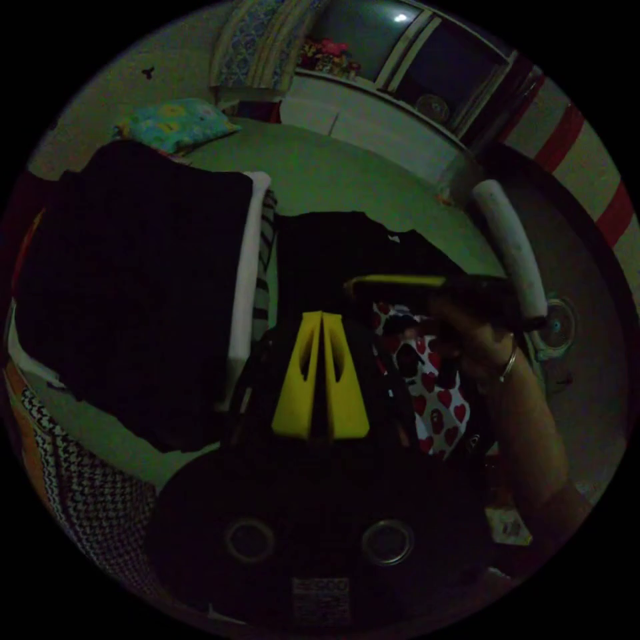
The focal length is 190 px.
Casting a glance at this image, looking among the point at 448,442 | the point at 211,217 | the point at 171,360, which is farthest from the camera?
the point at 448,442

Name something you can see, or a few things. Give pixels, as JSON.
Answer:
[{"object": "small pale label", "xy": [321, 593]}]

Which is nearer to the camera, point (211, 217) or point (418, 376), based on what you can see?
point (211, 217)

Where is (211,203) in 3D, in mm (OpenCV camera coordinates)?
(-186, -201, 235)

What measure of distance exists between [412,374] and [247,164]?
1013mm

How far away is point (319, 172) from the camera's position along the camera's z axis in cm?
70.5

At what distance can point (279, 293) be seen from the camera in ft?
1.24

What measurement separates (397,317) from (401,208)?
670 millimetres

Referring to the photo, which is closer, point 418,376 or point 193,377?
point 193,377

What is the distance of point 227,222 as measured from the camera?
0.807ft

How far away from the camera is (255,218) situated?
0.28 meters

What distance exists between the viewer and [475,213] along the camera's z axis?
1.36 metres

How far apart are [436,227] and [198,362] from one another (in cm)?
114.0

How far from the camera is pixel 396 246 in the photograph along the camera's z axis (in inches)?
22.83

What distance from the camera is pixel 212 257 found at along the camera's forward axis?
0.719ft

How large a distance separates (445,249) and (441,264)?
19.1 cm

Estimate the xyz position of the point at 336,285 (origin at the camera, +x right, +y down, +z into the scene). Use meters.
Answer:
(0.027, -0.095, 0.434)

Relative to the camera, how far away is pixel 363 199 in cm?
68.7
